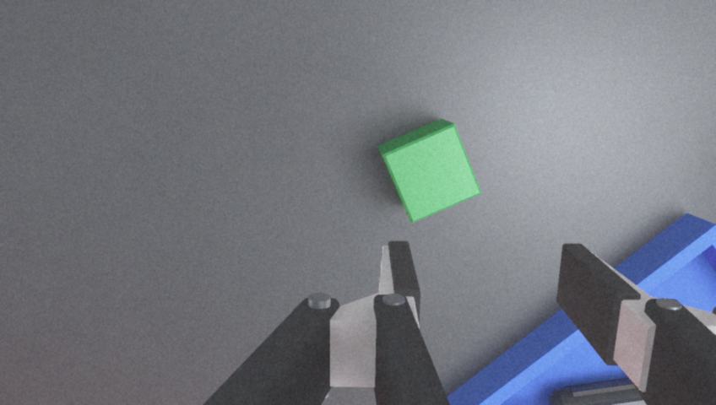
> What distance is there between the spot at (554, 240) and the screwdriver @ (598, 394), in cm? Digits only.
8.9
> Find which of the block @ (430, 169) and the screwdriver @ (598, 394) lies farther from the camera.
screwdriver
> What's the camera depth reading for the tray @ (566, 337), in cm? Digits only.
29.7
